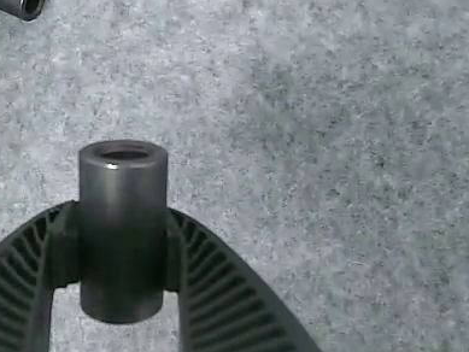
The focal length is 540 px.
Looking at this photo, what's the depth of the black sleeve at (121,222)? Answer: About 115 millimeters.
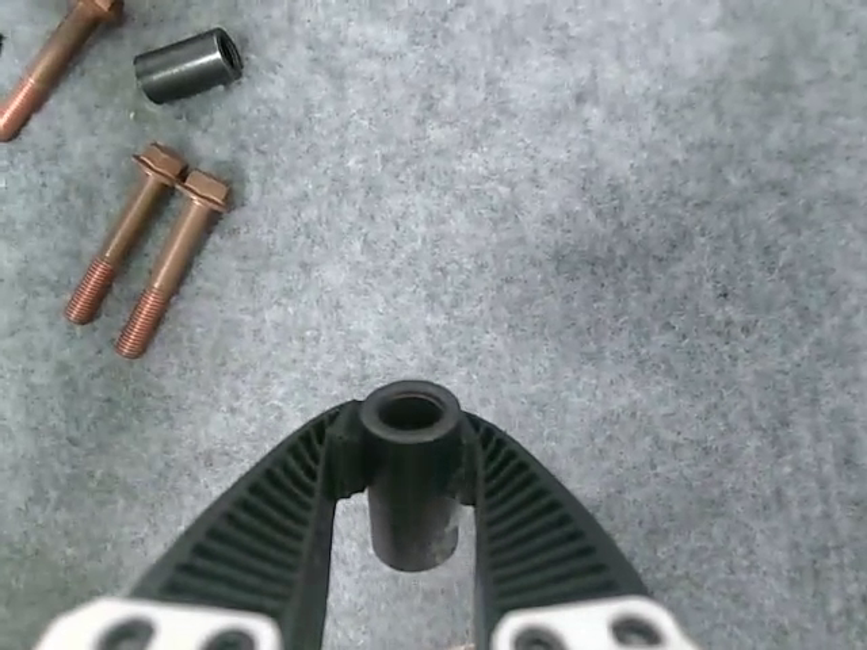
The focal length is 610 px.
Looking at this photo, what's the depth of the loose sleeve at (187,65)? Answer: About 218 millimeters.
